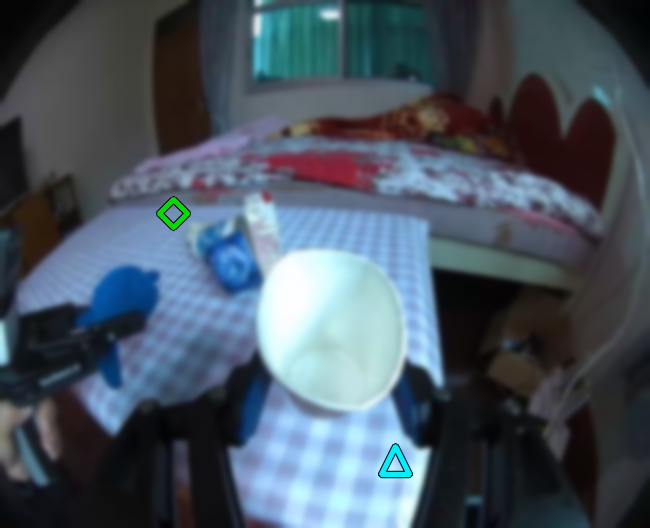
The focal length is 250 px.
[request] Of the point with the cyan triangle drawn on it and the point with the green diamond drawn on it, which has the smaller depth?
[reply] the point with the cyan triangle drawn on it
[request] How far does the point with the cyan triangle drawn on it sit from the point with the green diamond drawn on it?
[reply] 72.9cm
